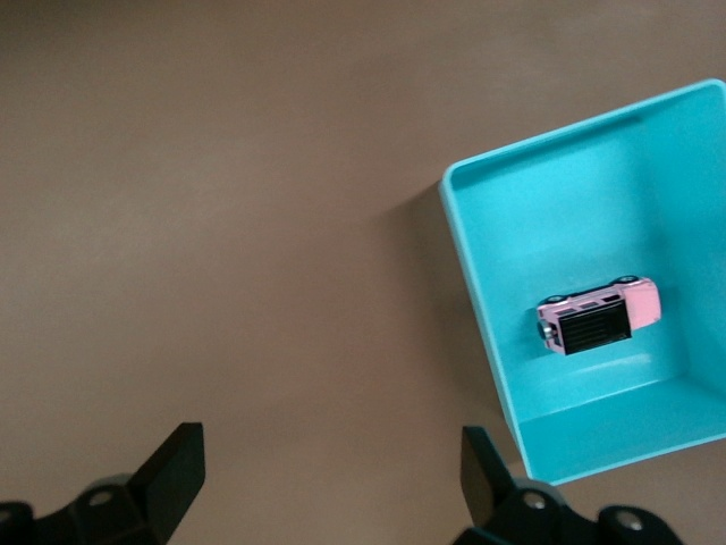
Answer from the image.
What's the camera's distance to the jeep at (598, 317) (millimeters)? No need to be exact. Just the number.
437

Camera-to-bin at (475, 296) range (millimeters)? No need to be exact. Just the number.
431

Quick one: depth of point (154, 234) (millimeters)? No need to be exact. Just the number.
473

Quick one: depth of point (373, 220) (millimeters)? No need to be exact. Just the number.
470

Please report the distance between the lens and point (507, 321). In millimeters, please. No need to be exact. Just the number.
489

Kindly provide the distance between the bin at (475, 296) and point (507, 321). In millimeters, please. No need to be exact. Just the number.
83

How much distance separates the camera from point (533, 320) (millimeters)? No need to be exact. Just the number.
489

